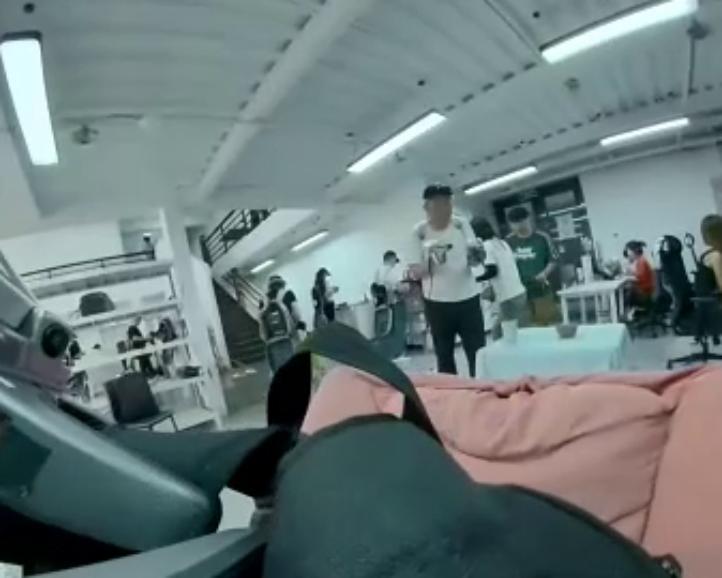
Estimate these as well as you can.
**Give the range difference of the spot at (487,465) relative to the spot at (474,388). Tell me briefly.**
Approximately -0.10 meters.

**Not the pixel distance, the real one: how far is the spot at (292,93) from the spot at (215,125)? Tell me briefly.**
0.77 meters or so.

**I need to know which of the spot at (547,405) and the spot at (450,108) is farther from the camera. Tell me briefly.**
The spot at (450,108) is further away.

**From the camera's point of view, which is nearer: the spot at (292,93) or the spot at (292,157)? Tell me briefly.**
The spot at (292,93) is nearer the lens.

